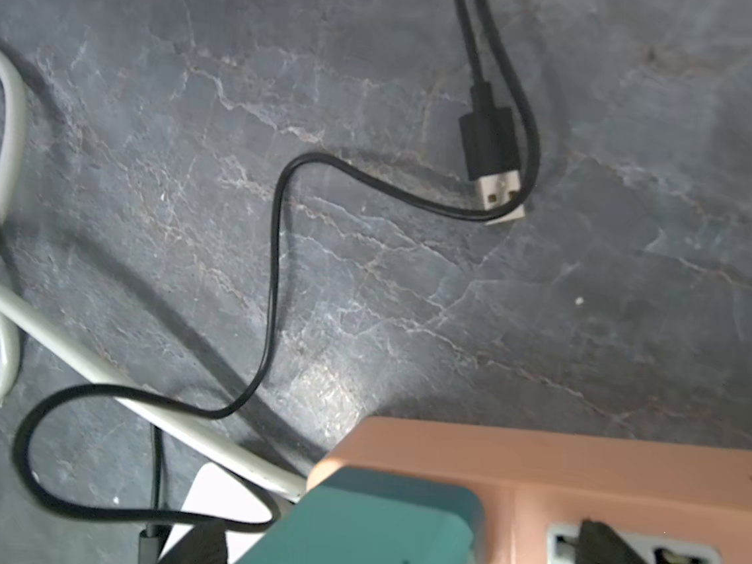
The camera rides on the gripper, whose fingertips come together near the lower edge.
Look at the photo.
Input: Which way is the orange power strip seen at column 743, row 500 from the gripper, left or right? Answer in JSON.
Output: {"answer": "right"}
